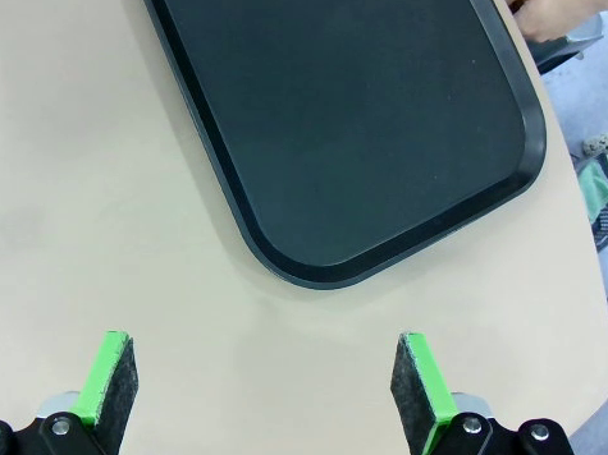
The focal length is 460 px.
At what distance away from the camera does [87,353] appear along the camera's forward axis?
0.26m

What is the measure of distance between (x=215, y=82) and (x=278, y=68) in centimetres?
4.3

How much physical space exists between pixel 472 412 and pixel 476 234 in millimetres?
261

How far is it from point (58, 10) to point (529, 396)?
18.81 inches

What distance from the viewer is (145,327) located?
27.1 cm

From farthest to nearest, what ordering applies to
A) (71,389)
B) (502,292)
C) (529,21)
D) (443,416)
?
(529,21) > (502,292) > (71,389) > (443,416)

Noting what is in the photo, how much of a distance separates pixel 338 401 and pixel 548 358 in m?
0.20

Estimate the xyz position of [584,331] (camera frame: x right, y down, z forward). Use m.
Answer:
(0.266, 0.099, 0.373)

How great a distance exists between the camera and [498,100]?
1.128 feet

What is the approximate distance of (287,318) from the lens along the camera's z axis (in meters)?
0.30

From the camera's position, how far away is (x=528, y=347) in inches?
13.84

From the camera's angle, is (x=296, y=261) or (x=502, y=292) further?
(x=502, y=292)

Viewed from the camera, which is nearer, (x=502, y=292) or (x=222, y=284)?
(x=222, y=284)

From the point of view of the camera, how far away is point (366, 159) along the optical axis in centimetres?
31.0

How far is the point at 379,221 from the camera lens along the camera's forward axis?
0.31m

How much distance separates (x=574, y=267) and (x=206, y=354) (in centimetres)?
32.2

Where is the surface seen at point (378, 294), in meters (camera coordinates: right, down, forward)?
(0.051, 0.046, 0.313)

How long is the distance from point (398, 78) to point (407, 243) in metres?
0.12

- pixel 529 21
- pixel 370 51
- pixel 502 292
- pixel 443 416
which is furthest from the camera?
pixel 529 21

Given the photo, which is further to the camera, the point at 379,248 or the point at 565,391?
the point at 565,391

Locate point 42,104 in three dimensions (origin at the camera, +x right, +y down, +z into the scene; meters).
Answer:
(-0.166, -0.079, 0.255)

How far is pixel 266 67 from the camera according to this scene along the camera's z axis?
0.960 feet

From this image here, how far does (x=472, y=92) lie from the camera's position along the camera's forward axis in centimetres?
33.7
